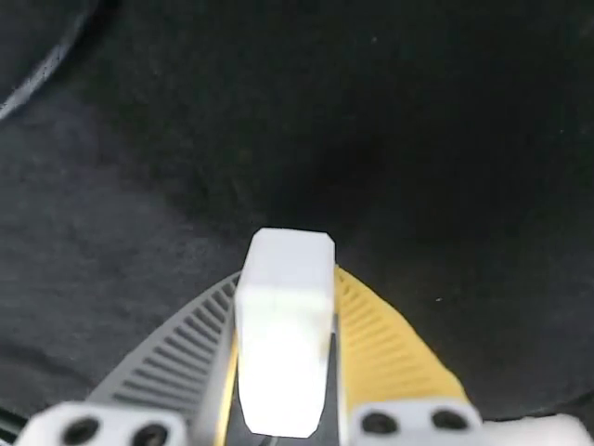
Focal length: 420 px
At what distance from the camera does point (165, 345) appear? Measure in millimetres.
Looks like 95 mm.
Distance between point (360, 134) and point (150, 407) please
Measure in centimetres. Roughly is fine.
About 8 cm, straight-line.
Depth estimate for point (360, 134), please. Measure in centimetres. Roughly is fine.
Somewhere near 12 cm.
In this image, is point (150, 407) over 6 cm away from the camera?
yes
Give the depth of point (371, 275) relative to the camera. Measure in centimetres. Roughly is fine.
14 cm.
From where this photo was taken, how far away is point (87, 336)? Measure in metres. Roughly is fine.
Depth: 0.15 m.
